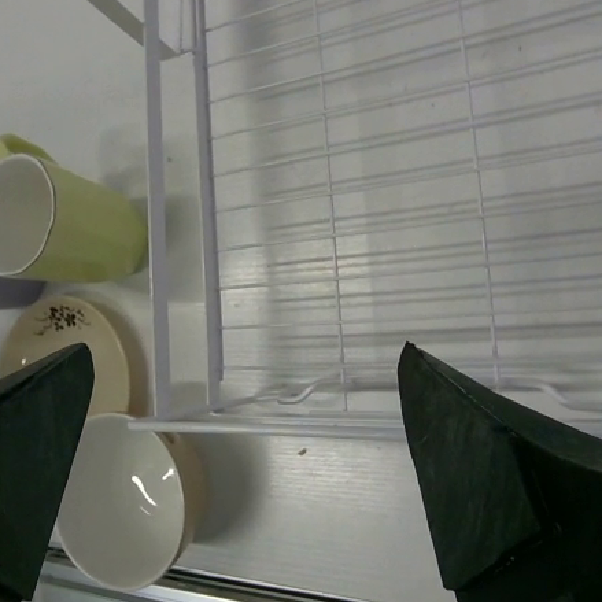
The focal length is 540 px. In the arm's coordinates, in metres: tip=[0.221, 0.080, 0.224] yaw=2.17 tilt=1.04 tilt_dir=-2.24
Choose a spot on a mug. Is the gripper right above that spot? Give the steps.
Mug: pixel (61, 222)
Going straight down, the gripper lands at: (413, 347)
Gap right in the picture ≈ -0.194 m
Gap up in the picture ≈ 0.079 m
Picture right, in the arm's axes = (cos(yaw), sin(yaw)) = (cos(2.17), sin(2.17)) = (-0.564, 0.826)
Picture up, in the arm's axes = (-sin(yaw), cos(yaw)) = (-0.826, -0.564)
Move = gap right · picture right + gap up · picture up = -0.194 · (-0.564, 0.826) + 0.079 · (-0.826, -0.564) = (0.044, -0.205) m
New position = tip + move = (0.221, 0.080) + (0.044, -0.205) = (0.265, -0.125) m
Length of the move = √(0.044² + (-0.205)²) = 0.210 m
Lined up (within 0.02 m)? 0.210 ≥ 0.02, so no
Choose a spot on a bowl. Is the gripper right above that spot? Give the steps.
Bowl: pixel (133, 501)
Going straight down, the gripper lands at: (413, 347)
Gap right in the picture ≈ -0.217 m
Gap up in the picture ≈ -0.122 m
Picture right, in the arm's axes = (cos(yaw), sin(yaw)) = (cos(2.17), sin(2.17)) = (-0.564, 0.826)
Picture up, in the arm's axes = (-sin(yaw), cos(yaw)) = (-0.826, -0.564)
Move = gap right · picture right + gap up · picture up = -0.217 · (-0.564, 0.826) + (-0.122) · (-0.826, -0.564) = (0.223, -0.110) m
New position = tip + move = (0.221, 0.080) + (0.223, -0.110) = (0.444, -0.030) m
Length of the move = √(0.223² + (-0.110)²) = 0.249 m
Lined up (within 0.02 m)? 0.249 ≥ 0.02, so no
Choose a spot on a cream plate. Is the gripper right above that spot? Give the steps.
Cream plate: pixel (54, 322)
Going straight down, the gripper lands at: (413, 347)
Gap right in the picture ≈ -0.308 m
Gap up in the picture ≈ 0.020 m
Picture right, in the arm's axes = (cos(yaw), sin(yaw)) = (cos(2.17), sin(2.17)) = (-0.564, 0.826)
Picture up, in the arm's axes = (-sin(yaw), cos(yaw)) = (-0.826, -0.564)
Move = gap right · picture right + gap up · picture up = -0.308 · (-0.564, 0.826) + 0.020 · (-0.826, -0.564) = (0.157, -0.266) m
New position = tip + move = (0.221, 0.080) + (0.157, -0.266) = (0.378, -0.186) m
Length of the move = √(0.157² + (-0.266)²) = 0.309 m
Lined up (within 0.02 m)? 0.309 ≥ 0.02, so no
